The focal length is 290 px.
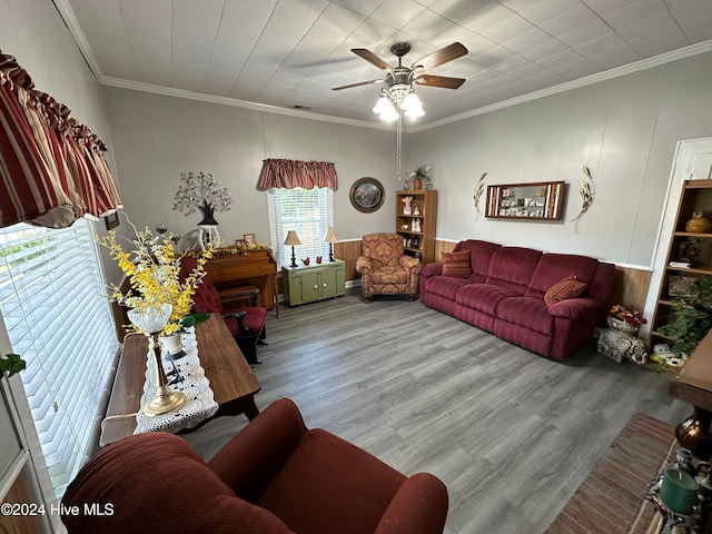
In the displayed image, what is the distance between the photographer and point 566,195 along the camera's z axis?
3.32 meters

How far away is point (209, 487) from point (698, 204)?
3.92m

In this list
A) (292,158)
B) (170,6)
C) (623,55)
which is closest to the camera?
(170,6)

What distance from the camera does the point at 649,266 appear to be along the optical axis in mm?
2795

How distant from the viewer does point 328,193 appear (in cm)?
456

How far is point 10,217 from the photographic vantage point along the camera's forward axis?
708 millimetres

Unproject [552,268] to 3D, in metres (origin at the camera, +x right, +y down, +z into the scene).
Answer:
(2.24, 0.02, 3.30)

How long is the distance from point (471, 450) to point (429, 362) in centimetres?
100

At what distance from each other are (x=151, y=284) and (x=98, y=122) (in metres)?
2.44

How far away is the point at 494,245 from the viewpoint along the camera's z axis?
4.00m

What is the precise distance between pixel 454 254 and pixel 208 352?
3.43m

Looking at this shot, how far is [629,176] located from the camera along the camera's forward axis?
9.36 ft

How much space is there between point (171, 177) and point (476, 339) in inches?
159

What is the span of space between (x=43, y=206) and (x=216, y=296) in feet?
7.04

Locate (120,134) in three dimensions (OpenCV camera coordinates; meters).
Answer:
(-2.57, -1.45, 3.16)

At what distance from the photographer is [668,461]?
1601 mm

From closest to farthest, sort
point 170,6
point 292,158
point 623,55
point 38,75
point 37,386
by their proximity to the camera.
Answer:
point 37,386 → point 38,75 → point 170,6 → point 623,55 → point 292,158

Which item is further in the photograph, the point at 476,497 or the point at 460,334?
the point at 460,334

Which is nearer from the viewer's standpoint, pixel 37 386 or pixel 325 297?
pixel 37 386

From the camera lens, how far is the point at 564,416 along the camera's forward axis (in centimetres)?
209

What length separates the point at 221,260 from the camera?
3.50 meters

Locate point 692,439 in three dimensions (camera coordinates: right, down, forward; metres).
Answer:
(1.50, 0.77, 1.29)

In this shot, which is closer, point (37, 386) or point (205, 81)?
point (37, 386)
